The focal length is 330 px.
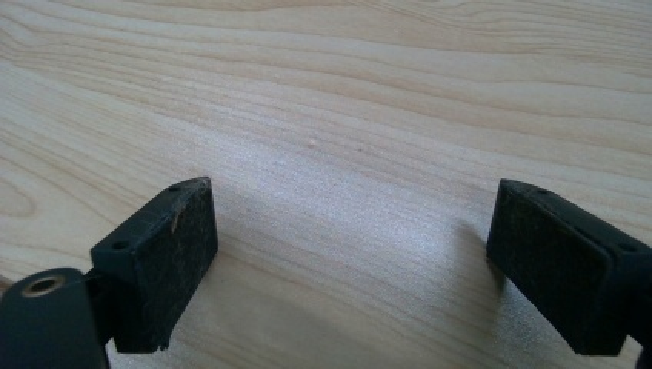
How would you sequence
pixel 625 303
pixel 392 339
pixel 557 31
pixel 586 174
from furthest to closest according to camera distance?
pixel 557 31 → pixel 586 174 → pixel 392 339 → pixel 625 303

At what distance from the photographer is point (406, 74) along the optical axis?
0.133m

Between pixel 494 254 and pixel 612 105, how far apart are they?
0.085 metres

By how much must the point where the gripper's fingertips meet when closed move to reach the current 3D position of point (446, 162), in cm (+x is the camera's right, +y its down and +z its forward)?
(3.3, -1.6, 0.3)

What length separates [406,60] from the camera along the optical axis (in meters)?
0.136

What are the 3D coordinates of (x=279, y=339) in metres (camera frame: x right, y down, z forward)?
(-0.012, 0.042, 0.090)

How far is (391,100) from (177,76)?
0.084 m

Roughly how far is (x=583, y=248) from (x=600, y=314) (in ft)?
0.039

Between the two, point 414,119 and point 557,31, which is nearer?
point 414,119

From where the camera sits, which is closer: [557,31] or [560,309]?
[560,309]

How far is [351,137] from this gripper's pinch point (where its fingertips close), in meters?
0.026

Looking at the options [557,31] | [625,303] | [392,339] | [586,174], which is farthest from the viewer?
[557,31]

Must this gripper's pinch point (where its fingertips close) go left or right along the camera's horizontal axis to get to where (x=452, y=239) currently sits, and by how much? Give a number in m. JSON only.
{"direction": "right", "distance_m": 0.031}

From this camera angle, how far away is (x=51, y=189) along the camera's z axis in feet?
0.355

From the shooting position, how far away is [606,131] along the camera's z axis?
0.122 m

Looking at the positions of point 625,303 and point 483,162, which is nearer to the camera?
point 625,303

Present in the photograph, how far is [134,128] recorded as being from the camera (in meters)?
0.119

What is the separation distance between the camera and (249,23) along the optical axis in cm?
14.4

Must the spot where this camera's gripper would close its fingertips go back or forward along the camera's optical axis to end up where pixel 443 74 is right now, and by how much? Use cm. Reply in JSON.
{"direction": "forward", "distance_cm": 2.1}

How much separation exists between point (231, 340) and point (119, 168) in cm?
6.9

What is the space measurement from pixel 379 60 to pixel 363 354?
4.23 inches

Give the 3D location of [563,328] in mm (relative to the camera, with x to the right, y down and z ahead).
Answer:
(49, 29, 67)

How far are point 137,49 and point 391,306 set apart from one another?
0.454 feet

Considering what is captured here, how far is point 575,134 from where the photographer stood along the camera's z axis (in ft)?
0.398

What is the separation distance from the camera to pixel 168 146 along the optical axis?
0.382ft

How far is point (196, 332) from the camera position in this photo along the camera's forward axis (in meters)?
0.090

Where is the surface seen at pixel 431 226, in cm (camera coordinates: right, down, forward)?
(3.4, 1.3, 10.5)
